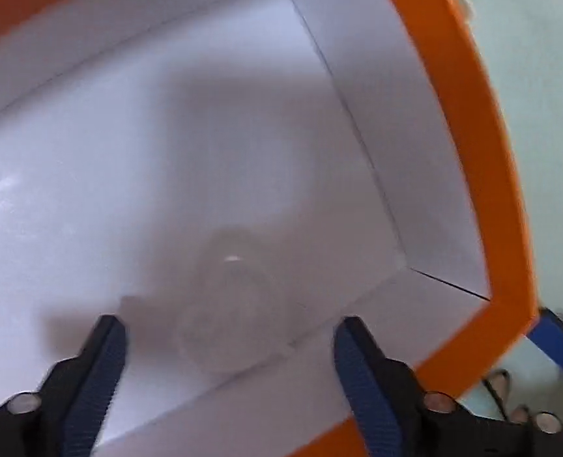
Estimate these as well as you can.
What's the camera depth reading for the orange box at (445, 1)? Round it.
8 centimeters

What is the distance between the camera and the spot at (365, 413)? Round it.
9 centimeters

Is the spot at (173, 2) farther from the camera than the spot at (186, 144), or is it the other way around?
the spot at (186, 144)

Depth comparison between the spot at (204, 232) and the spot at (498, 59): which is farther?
the spot at (498, 59)

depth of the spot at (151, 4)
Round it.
10 centimeters

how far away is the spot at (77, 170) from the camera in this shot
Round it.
12 centimeters

